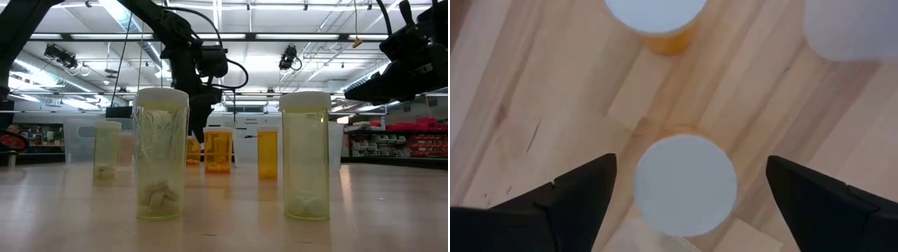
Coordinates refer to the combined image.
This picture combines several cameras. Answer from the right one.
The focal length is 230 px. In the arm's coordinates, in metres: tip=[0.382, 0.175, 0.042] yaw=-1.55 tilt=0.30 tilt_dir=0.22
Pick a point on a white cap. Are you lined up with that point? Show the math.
White cap: at (685, 183)
Where the gripper would land: (696, 167)
Error right in the image ≈ -0.005 m
Error up in the image ≈ -0.003 m
Image right, in the arm's axes = (cos(yaw), sin(yaw)) = (cos(-1.55), sin(-1.55)) = (0.021, -1.000)
Image up, in the arm's axes = (-sin(yaw), cos(yaw)) = (1.000, 0.021)
Move = error right · image right + error up · image up = -0.005 · (0.021, -1.000) + (-0.003) · (1.000, 0.021) = (-0.003, 0.005) m
Goal = tip + move = (0.382, 0.175) + (-0.003, 0.005) = (0.379, 0.180) m
Distance to move = √((-0.003)² + 0.005²) = 0.006 m
Lined up (within 0.02 m)? 0.006 < 0.02, so yes
